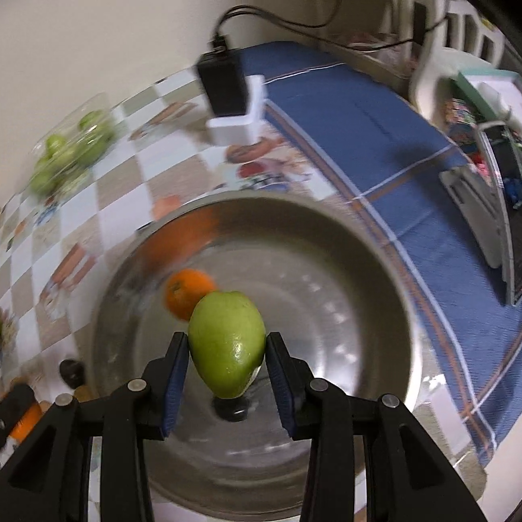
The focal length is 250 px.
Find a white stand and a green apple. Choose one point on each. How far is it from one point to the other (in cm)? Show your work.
White stand: pixel (226, 129), depth ≈ 21.6 cm
Green apple: pixel (226, 330), depth ≈ 10.6 cm
Gap across the image ≈ 17.1 cm
Depth gap = 21.6 − 10.6 = 11.0 cm
Distance = √(gap across the image² + depth gap²) = √(17.1² + 11.0²) = 20.3 cm
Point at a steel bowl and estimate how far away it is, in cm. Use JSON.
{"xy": [318, 281], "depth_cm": 17.0}
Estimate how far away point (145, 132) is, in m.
0.284
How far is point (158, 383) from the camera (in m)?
0.080
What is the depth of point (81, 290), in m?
0.226
